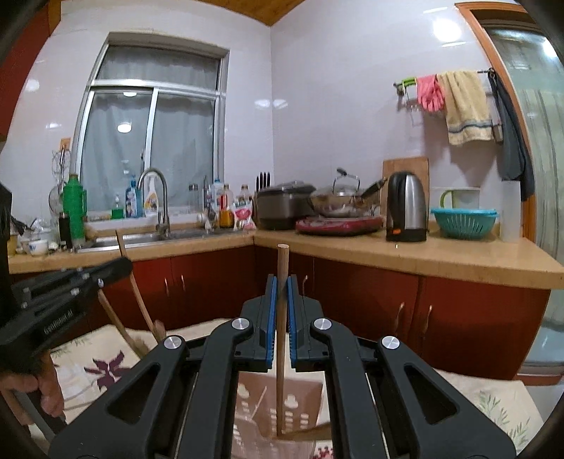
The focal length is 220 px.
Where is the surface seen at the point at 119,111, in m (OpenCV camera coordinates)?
(-1.206, -0.859, 1.092)

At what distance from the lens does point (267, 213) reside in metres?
1.081

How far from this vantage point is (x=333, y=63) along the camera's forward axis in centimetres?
114.5

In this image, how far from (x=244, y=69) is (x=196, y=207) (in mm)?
1251

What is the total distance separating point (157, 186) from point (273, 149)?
3.164 feet

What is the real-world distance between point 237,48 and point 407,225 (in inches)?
76.75

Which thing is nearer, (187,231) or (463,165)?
(463,165)

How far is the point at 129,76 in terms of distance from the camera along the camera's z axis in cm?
109.2

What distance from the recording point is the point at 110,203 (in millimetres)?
1130

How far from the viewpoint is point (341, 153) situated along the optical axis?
1.226 m

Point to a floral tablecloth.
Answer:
(105, 360)

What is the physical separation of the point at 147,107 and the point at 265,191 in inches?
46.00

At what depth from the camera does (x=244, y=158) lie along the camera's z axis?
1.562 meters

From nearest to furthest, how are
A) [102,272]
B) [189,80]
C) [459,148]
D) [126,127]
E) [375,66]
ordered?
1. [102,272]
2. [459,148]
3. [375,66]
4. [126,127]
5. [189,80]

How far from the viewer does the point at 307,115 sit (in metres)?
1.399

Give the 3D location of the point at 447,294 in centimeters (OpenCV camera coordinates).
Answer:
(38.1, 15.4, 37.8)

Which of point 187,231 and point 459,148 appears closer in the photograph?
point 459,148

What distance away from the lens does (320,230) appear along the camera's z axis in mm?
812
